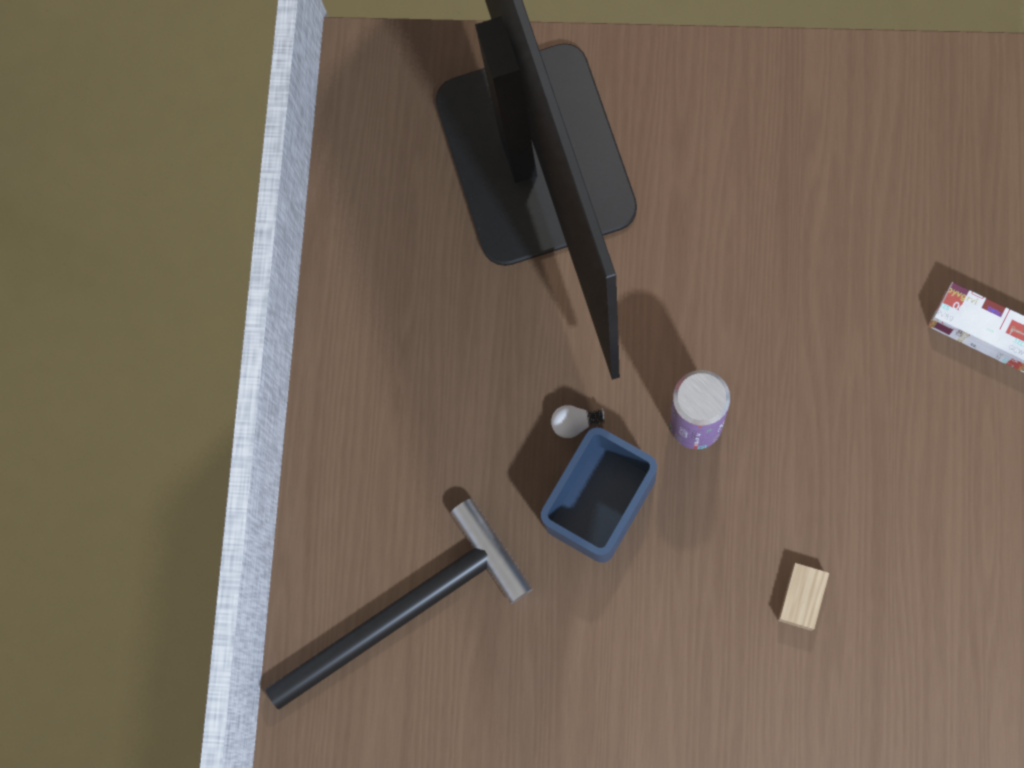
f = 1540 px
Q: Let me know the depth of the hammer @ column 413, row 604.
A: 1.53 m
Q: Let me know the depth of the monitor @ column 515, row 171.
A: 1.60 m
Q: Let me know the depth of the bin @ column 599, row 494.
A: 1.56 m
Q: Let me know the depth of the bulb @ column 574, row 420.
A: 1.55 m
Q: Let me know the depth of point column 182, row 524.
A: 2.51 m
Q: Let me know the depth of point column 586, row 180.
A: 1.63 m
